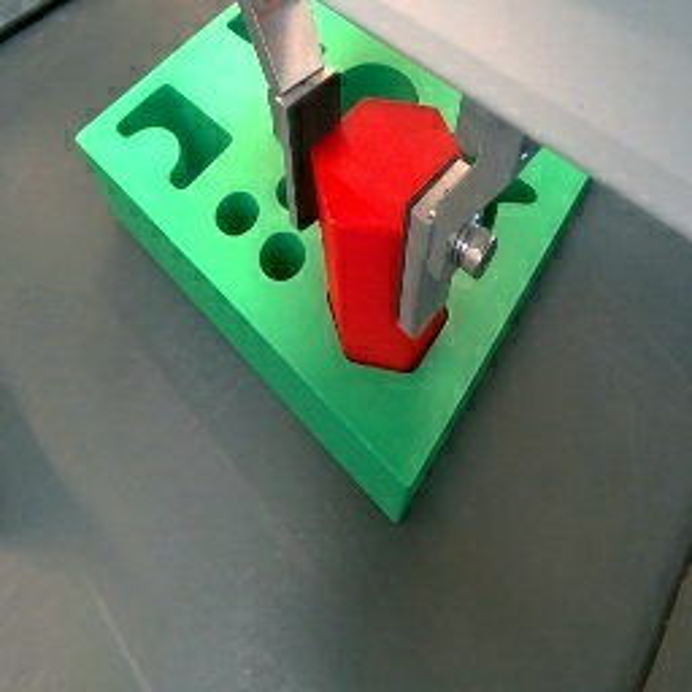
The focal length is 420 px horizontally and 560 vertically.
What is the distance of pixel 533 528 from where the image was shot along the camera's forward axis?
195 millimetres

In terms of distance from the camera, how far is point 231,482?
0.675ft

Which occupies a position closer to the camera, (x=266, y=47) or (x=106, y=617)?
(x=266, y=47)

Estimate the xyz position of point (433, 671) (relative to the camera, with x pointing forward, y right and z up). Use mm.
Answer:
(174, 40, -102)

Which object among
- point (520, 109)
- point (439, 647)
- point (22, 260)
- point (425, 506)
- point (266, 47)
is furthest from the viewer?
point (22, 260)

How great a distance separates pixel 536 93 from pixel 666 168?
0.021 metres

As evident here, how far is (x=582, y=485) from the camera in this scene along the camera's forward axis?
0.202 meters

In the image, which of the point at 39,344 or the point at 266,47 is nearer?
the point at 266,47

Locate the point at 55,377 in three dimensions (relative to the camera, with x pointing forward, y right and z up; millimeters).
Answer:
(229, -155, -13)

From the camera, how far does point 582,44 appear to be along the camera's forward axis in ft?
0.204

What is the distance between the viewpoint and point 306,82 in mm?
128

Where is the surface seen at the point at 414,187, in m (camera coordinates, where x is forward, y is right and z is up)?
(0.125, 0.023, 0.035)

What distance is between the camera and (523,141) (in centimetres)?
8.6

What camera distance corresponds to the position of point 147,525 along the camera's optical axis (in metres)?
0.198

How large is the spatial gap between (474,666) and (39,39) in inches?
18.02

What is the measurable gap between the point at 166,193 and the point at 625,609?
258 millimetres

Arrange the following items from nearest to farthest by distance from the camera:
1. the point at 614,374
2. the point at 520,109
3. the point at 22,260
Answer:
the point at 520,109 < the point at 614,374 < the point at 22,260

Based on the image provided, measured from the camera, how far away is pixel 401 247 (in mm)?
124

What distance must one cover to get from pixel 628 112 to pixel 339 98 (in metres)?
0.092

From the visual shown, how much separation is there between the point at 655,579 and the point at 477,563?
7.9 cm

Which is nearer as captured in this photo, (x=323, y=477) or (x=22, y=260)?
(x=323, y=477)

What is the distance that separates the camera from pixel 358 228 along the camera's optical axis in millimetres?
123

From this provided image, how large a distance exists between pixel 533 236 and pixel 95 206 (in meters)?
0.266
